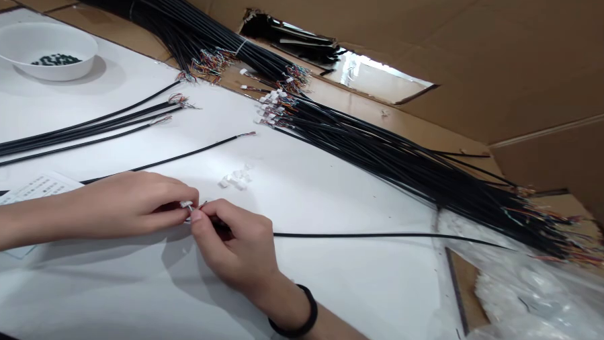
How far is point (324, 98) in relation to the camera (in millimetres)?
479

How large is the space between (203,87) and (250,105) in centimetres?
9.0

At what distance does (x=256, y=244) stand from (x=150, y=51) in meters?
0.423

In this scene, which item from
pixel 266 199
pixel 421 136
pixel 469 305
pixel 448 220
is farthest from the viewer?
pixel 421 136

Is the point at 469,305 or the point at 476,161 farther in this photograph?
the point at 476,161

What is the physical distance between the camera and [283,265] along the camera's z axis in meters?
0.271

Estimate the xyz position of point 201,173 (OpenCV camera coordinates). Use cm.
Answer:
(-12.0, 0.8, 24.6)

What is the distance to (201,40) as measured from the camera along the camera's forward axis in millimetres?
298

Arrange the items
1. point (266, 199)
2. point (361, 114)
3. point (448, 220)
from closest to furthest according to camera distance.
point (266, 199) → point (448, 220) → point (361, 114)

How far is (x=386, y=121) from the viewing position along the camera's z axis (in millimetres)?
532

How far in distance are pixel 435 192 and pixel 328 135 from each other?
19.6cm

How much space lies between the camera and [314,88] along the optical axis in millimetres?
483

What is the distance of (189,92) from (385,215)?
1.253 ft

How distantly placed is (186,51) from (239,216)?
1.176ft

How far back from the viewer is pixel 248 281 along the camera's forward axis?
0.182 metres

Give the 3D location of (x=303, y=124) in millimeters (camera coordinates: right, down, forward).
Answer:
(1, -101, 376)

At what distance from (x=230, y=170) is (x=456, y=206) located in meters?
0.357

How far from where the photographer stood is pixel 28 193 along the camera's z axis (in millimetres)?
119

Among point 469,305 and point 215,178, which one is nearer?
point 215,178

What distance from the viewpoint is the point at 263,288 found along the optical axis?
7.47 inches

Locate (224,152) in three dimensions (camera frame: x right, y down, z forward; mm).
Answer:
(-102, -31, 278)

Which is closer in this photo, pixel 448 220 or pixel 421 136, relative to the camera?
pixel 448 220

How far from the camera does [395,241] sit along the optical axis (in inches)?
15.25
